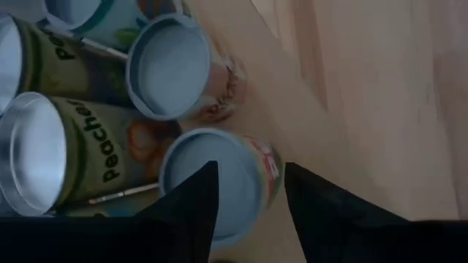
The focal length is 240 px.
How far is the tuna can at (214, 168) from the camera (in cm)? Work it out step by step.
Actual span ≈ 6.0 cm
Endpoints: (182, 135), (258, 214)
Apparent span = √((258 - 182)² + (214 - 135)²) = 110 px
Distance from the camera = focal length · actual span / apparent span = 240 · 6.0 / 110 = 13.1 cm
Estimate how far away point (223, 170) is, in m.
0.129
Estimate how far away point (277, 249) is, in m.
0.166
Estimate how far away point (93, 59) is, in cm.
17.7
